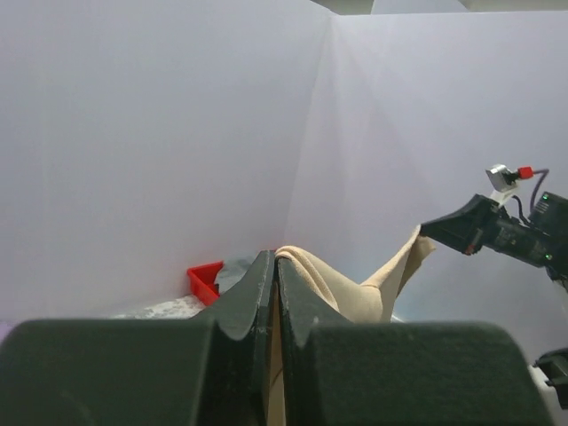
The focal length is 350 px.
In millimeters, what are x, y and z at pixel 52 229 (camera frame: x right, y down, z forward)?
(-544, 32, 836)

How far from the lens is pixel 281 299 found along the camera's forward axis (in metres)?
0.090

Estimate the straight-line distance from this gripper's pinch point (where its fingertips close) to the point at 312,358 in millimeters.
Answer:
118

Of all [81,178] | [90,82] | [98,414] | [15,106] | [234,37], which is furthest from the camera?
[234,37]

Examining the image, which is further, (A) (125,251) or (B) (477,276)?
(A) (125,251)

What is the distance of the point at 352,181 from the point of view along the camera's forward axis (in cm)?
116.9

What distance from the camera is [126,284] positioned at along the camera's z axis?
1.014 meters

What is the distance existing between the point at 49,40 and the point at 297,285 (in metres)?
0.863

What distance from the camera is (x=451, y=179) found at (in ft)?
3.088

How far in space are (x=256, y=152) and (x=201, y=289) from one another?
1.598ft

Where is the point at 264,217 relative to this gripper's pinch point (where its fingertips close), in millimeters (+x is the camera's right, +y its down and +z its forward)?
(-48, -12, 1162)

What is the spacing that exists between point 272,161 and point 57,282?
75.5 centimetres

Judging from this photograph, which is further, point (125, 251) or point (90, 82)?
point (125, 251)

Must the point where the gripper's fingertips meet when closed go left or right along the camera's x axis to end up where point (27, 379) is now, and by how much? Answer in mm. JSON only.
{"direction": "left", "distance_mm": 20}

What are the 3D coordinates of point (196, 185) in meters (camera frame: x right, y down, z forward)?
(-0.247, -0.096, 1.071)

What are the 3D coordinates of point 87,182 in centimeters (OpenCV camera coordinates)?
(-47.0, -8.4, 85.6)

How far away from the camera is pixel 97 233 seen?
911 mm

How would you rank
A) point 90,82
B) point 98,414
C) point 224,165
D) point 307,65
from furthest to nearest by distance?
point 307,65 > point 224,165 > point 90,82 > point 98,414

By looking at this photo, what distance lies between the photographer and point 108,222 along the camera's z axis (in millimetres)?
924

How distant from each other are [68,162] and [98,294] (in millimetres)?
374

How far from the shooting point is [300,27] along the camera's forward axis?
1.115 metres

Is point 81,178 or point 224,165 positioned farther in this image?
point 224,165

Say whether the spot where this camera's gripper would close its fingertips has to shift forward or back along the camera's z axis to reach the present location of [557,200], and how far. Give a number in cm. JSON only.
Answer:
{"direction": "forward", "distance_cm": 39.1}

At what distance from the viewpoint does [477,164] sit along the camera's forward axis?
2.923 ft

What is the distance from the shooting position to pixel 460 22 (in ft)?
2.934

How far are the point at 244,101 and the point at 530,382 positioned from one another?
3.680 ft

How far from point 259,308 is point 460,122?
0.998m
